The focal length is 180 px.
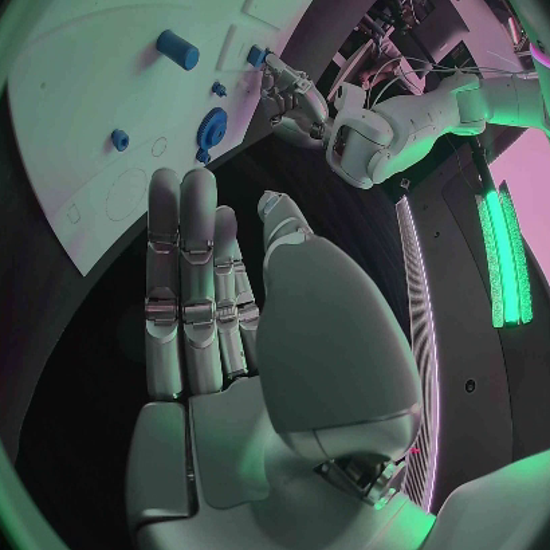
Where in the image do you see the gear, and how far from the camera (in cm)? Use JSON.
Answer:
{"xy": [209, 128], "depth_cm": 23.6}

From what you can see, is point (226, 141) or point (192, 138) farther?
point (226, 141)

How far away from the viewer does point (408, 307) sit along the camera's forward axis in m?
1.854

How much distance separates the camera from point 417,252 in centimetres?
230.6

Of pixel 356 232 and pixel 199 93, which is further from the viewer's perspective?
pixel 356 232

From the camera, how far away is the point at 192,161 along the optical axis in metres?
0.274

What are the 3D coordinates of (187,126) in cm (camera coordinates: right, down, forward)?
(-12.4, -16.4, 20.2)

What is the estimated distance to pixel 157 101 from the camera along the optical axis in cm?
12.8

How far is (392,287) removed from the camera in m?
1.643

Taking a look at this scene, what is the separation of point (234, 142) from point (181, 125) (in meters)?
0.215

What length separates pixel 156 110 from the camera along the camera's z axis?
136mm

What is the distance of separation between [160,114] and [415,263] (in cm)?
305.6

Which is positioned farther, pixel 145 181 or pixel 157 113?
pixel 145 181

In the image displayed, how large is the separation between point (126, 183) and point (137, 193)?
0.033m

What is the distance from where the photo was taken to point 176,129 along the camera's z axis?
186mm

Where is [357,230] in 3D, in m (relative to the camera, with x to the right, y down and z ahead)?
(0.739, -0.321, 1.497)

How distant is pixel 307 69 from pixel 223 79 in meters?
0.382

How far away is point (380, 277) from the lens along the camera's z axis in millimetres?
1508
